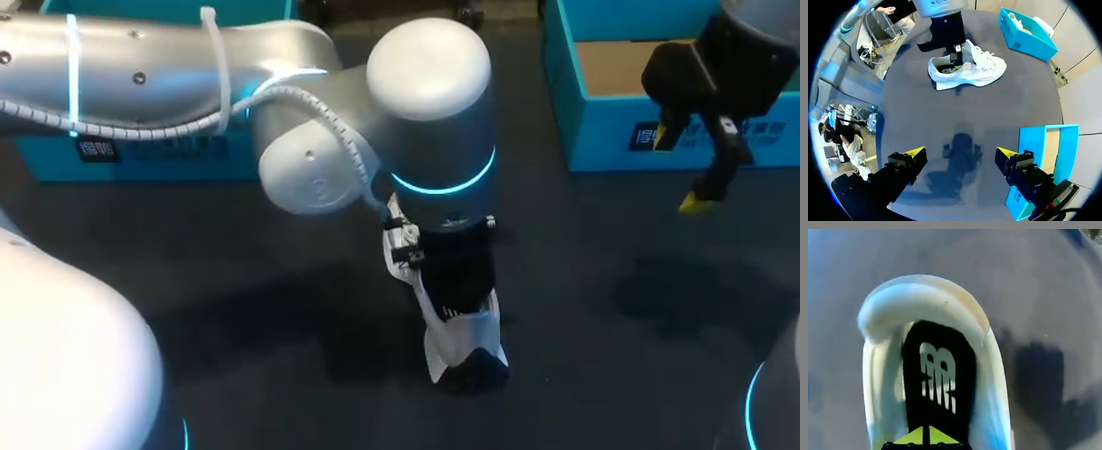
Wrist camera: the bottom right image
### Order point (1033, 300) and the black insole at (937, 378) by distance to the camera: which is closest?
black insole at (937, 378)

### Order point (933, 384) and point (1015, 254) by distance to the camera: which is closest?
point (933, 384)

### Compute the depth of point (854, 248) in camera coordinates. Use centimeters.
17.1

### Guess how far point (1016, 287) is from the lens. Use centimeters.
17.4

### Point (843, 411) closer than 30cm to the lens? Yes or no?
Yes.

